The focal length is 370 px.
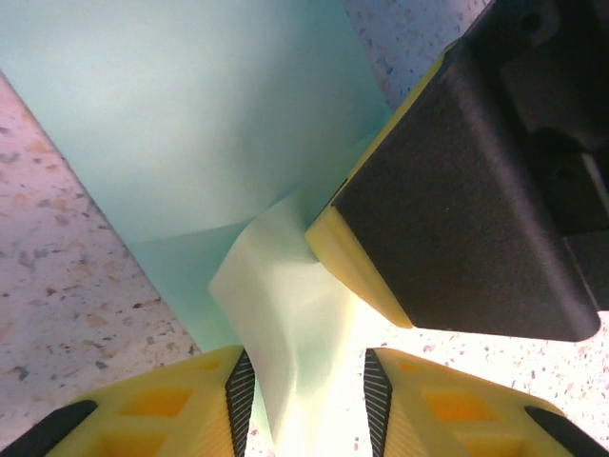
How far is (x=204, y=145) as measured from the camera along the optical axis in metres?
0.105

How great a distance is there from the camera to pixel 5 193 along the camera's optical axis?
8.7cm

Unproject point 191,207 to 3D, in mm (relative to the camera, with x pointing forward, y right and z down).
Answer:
(105, -32, -6)

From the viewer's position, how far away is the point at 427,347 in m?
0.141

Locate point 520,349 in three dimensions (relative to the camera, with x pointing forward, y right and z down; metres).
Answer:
(0.163, 0.096, 0.054)

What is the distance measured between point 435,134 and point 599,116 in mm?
24

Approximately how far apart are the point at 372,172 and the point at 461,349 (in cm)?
11.1

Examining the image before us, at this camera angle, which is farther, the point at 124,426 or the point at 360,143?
the point at 360,143

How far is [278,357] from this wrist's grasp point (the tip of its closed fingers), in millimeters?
25

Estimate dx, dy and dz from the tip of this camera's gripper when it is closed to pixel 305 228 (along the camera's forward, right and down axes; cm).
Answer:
(2.6, -0.1, -3.4)

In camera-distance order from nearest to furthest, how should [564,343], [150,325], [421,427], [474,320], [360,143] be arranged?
[421,427] < [474,320] < [150,325] < [360,143] < [564,343]

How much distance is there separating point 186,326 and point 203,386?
40 mm

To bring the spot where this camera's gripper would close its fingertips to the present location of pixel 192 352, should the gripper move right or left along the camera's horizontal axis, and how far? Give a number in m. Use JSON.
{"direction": "left", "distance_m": 0.033}

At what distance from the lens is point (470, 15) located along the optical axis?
0.145 m

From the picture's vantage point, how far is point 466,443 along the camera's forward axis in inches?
2.17

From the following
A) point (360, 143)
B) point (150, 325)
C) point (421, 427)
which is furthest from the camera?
point (360, 143)

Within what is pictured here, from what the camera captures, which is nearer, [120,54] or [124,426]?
[124,426]

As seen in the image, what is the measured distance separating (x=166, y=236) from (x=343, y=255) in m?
0.050

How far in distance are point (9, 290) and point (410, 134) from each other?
0.320 ft

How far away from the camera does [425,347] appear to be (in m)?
0.141

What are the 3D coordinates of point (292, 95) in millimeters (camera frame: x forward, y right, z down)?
(116, -4, -41)

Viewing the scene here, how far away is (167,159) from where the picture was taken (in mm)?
102

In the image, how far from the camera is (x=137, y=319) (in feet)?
0.328

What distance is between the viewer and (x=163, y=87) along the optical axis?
0.330ft

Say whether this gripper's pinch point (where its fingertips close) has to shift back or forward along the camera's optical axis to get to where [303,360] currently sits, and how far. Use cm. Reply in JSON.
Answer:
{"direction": "forward", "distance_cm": 2.6}

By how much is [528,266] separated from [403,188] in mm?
26
